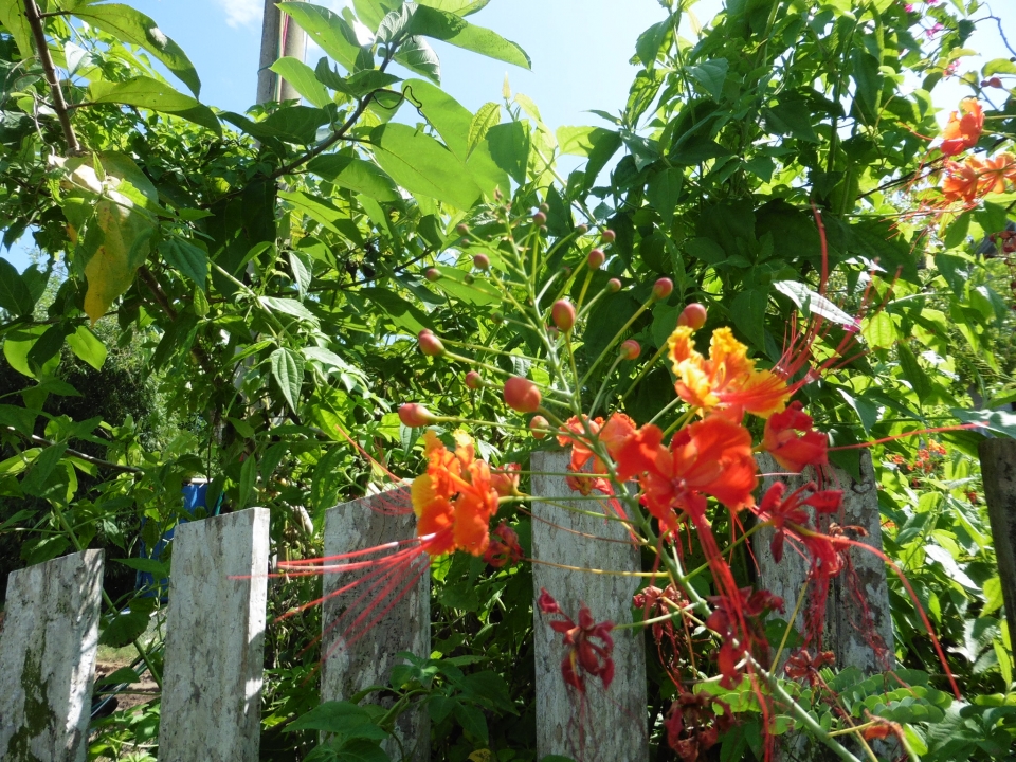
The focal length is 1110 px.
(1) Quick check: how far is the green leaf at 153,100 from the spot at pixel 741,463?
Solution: 642mm.
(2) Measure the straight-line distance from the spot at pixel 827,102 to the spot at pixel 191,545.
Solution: 710mm.
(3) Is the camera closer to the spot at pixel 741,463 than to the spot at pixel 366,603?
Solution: Yes.
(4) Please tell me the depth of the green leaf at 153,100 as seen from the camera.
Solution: 971mm.
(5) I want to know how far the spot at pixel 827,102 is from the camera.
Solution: 1001mm.
